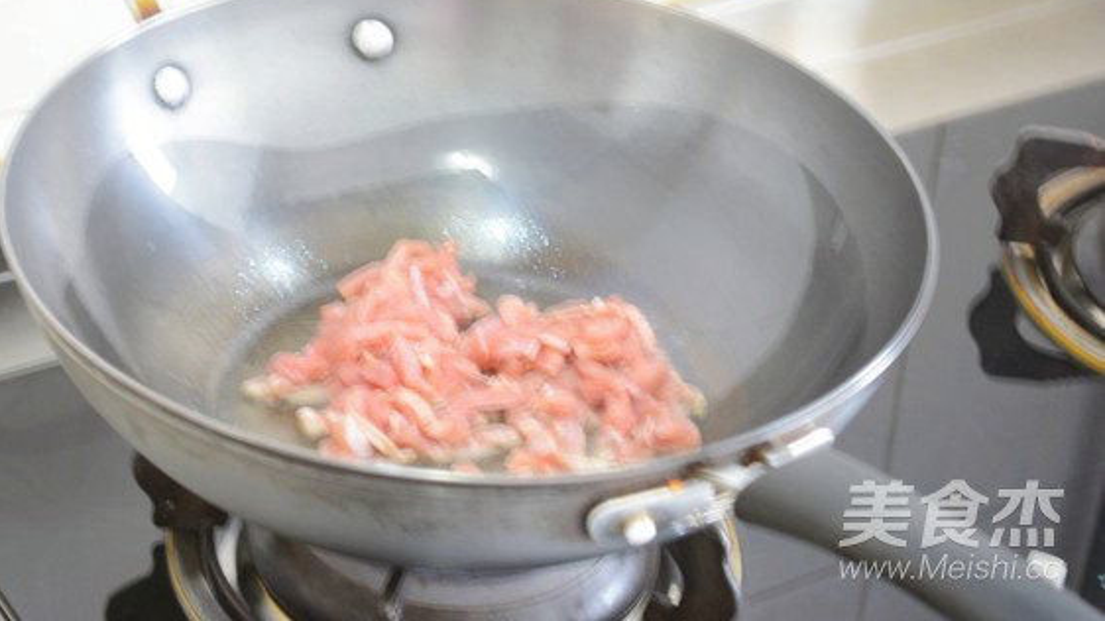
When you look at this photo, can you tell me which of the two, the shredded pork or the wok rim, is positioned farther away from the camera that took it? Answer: The shredded pork.
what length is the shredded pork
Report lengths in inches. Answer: 6.4 inches.
